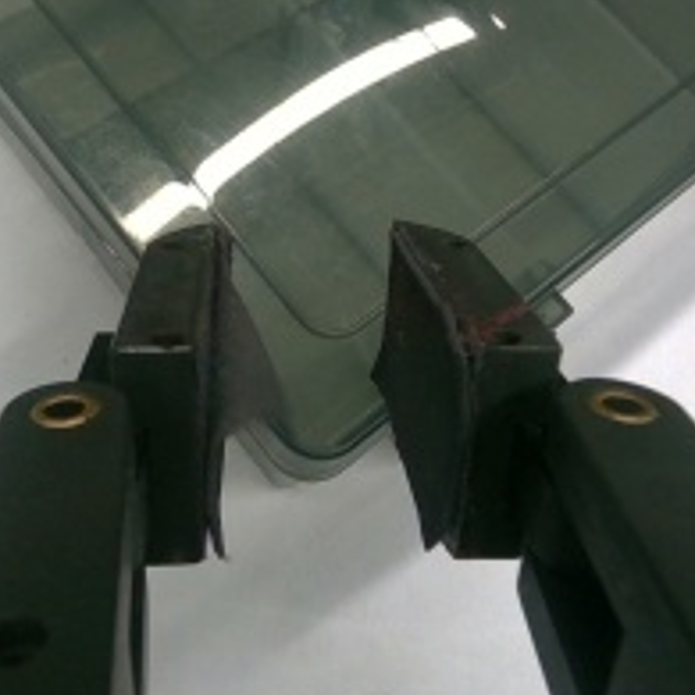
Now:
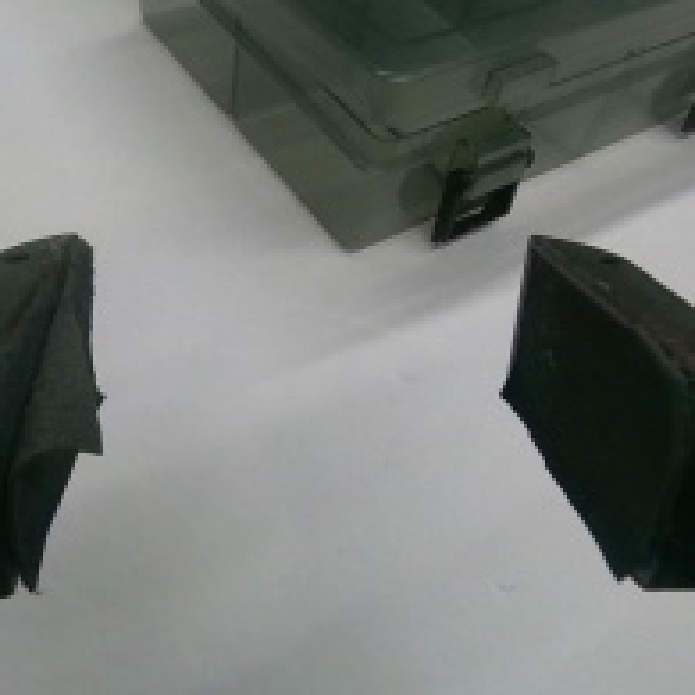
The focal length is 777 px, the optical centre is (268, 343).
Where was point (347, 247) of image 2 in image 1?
[278, 477]
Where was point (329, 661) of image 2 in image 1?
out of view
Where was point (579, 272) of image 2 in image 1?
on the gripper
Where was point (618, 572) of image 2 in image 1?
on the gripper
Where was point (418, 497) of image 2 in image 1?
out of view
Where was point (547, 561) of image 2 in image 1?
out of view
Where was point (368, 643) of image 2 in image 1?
out of view
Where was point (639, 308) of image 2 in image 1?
on the gripper
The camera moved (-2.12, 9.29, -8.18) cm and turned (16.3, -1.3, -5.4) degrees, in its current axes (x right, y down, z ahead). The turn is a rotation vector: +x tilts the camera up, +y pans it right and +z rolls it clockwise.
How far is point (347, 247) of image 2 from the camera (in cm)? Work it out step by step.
In image 1: (278, 477)
Lens distortion: small
Without the rotation = (278, 477) rotated by (-16.3, 1.3, 5.4) degrees = (273, 724)
Parallax in y = 724 - 247 = 477 px
Pixels from centre = 724 - 343 = 381 px
Depth = (focal length * move down - pixels from centre * move ahead) / parallax = (777 * 9.29 - 381 * (-8.18)) / 477 = (7218.33 - (-3116.58)) / 477 = 10334.91 / 477 = 21.7 cm
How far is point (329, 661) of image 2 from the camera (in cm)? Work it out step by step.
In image 1: out of view, so can't triangulate
Depth ~ 15.3 cm
